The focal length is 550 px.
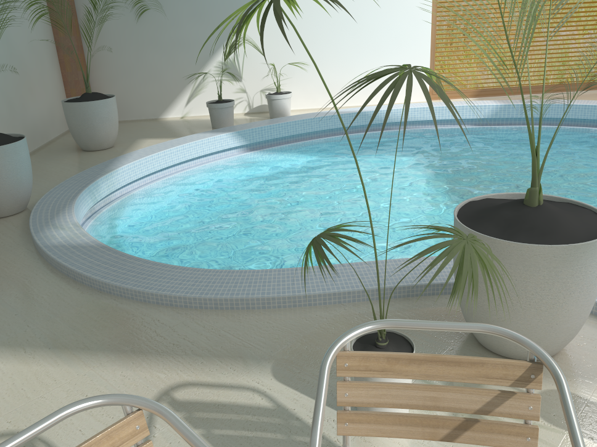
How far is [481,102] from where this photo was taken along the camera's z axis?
8285mm

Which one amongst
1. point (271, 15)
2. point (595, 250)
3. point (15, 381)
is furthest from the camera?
point (271, 15)

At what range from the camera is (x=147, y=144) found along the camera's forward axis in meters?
7.18

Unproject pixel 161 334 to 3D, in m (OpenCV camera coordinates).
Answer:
(-0.73, 0.59, 2.90)

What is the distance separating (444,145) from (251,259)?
4032 millimetres

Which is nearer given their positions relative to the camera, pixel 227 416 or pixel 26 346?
pixel 227 416

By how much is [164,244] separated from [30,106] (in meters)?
3.80

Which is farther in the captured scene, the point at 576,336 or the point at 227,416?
the point at 576,336

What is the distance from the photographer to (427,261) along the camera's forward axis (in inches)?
132

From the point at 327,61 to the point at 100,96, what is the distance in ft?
11.7

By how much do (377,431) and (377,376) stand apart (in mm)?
170

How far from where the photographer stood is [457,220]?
8.09ft

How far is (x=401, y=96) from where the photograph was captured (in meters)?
8.93

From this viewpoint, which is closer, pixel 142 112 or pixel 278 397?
pixel 278 397

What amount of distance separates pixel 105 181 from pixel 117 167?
0.29 meters

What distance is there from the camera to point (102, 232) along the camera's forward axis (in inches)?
198

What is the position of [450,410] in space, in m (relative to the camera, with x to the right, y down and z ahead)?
(0.42, 0.52, 1.51)

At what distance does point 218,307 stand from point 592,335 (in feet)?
6.37

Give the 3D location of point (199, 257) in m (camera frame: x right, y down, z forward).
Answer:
(-0.80, 0.28, 4.40)

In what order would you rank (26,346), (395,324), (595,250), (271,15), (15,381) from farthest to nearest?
(271,15), (26,346), (15,381), (595,250), (395,324)

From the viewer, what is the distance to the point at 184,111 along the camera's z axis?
8.85m

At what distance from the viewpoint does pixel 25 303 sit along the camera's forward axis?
10.8ft

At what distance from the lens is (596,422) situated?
2.15 metres
